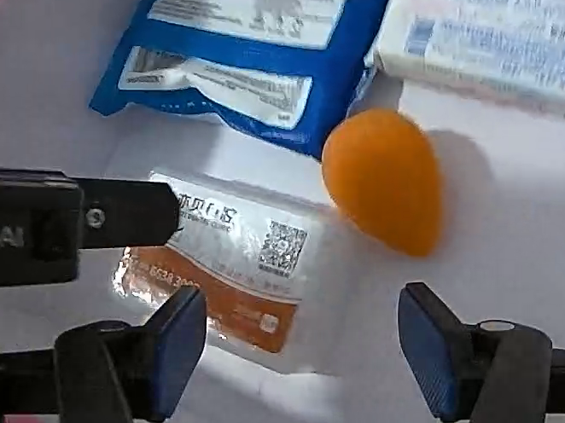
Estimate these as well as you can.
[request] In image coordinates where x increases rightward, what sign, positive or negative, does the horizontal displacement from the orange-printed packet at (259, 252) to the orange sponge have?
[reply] positive
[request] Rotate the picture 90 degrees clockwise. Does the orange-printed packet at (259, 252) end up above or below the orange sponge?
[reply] above
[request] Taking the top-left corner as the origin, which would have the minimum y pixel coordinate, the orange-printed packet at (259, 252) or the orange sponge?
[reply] the orange sponge
